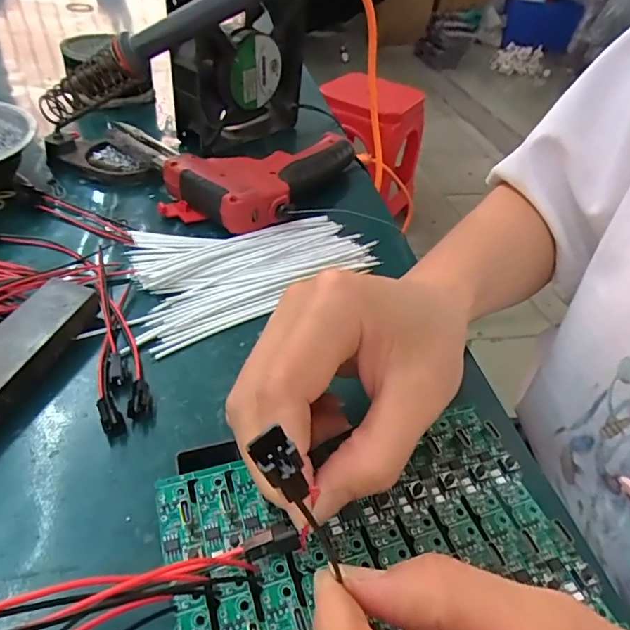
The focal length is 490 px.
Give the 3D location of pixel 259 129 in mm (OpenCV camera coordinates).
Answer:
(-54, -180, 464)

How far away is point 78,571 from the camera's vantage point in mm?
180

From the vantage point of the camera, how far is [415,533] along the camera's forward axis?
0.183 m

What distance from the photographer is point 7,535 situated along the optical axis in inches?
7.34

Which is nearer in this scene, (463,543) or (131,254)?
(463,543)

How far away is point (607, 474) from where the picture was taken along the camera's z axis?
9.47 inches

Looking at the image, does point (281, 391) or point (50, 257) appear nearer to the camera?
point (281, 391)

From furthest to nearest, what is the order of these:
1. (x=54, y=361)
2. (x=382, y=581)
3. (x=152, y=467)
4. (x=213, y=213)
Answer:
1. (x=213, y=213)
2. (x=54, y=361)
3. (x=152, y=467)
4. (x=382, y=581)

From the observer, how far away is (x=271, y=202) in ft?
1.070

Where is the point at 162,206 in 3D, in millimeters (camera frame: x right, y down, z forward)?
(-108, -77, 338)

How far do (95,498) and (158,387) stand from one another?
59 mm

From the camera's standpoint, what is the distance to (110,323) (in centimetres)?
26.5

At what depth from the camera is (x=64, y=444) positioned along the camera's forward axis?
0.707ft

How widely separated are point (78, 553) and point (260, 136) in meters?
0.375

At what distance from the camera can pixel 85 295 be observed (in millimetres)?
255

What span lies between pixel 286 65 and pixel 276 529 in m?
0.402

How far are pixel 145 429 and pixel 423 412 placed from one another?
0.130 m

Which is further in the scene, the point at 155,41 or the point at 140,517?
the point at 155,41

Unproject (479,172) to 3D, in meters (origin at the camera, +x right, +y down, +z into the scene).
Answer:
(0.718, -0.628, 2.149)

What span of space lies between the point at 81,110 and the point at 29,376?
0.238 m

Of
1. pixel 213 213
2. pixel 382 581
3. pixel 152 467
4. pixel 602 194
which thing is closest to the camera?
pixel 382 581

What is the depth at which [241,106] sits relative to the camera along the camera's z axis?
16.58 inches

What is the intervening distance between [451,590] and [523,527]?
75 mm
